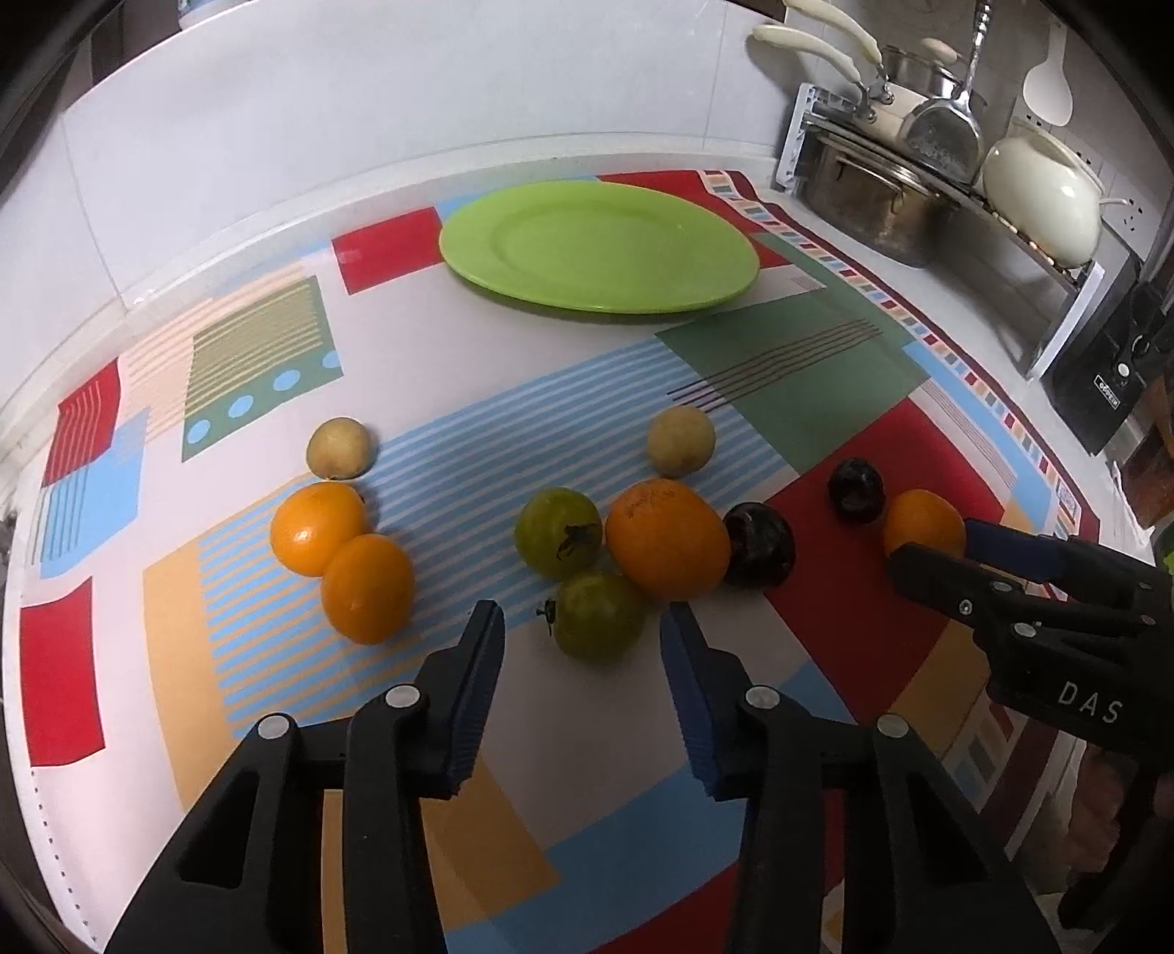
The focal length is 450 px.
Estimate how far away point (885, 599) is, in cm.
15.2
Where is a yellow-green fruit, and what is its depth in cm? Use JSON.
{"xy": [682, 439], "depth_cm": 16.2}
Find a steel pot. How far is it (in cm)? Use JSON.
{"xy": [862, 194], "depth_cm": 33.5}
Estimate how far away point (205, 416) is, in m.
0.184
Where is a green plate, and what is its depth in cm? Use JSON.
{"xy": [585, 246], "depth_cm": 27.3}
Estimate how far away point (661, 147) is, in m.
0.351
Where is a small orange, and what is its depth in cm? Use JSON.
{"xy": [368, 584], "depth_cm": 11.9}
